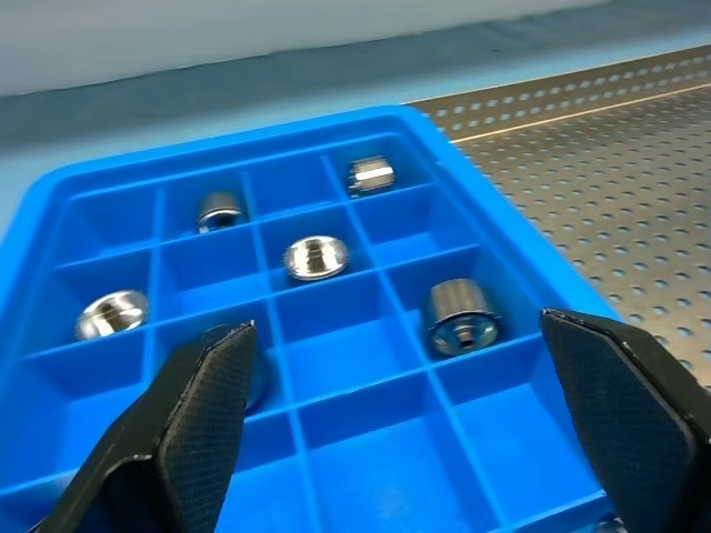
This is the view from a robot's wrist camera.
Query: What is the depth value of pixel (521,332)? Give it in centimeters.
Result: 18.8 centimeters
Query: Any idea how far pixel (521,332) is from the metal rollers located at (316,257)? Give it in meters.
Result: 0.104 meters
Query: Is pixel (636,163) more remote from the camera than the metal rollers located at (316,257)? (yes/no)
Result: yes
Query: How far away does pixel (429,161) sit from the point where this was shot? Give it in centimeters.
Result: 24.7 centimeters
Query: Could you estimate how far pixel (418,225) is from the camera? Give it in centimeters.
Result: 26.1 centimeters
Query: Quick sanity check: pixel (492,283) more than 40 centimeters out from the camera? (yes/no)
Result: no
